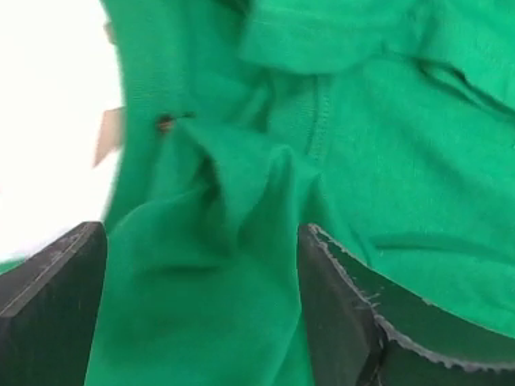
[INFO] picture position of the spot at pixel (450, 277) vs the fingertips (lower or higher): lower
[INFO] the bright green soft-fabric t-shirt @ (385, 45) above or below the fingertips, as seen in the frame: above
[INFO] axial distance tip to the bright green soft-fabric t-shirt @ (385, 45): 9.7 centimeters
